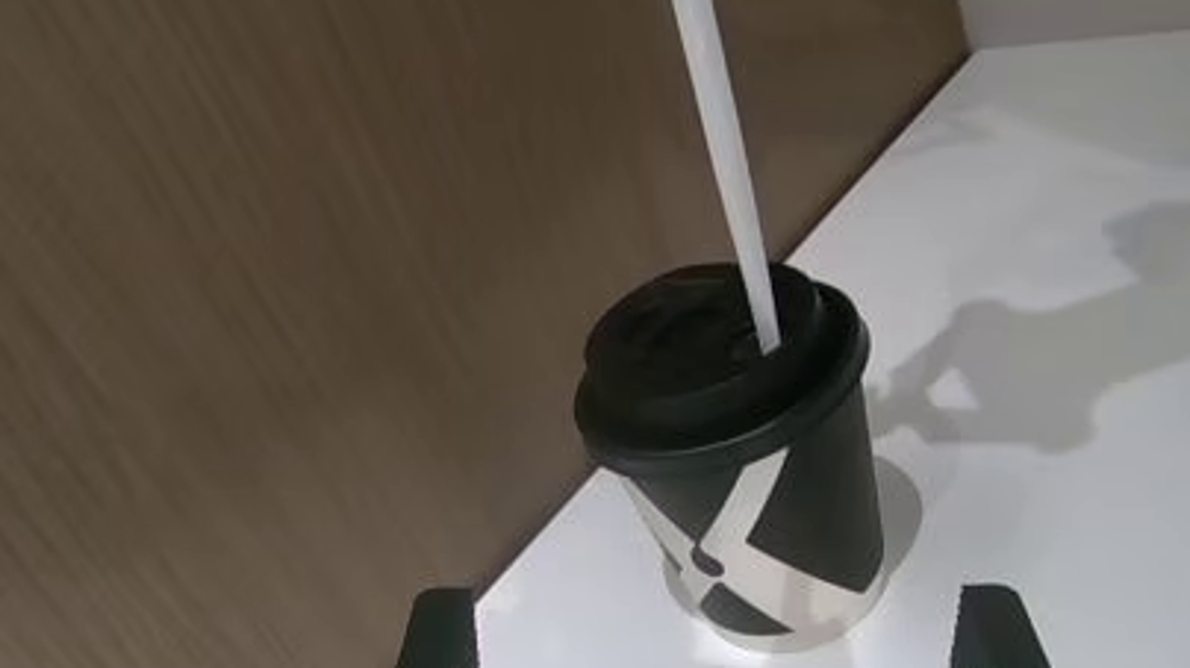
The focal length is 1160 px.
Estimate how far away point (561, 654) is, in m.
0.410
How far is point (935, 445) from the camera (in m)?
0.437
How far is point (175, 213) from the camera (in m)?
0.347
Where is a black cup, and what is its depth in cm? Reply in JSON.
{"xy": [740, 454], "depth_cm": 31.6}
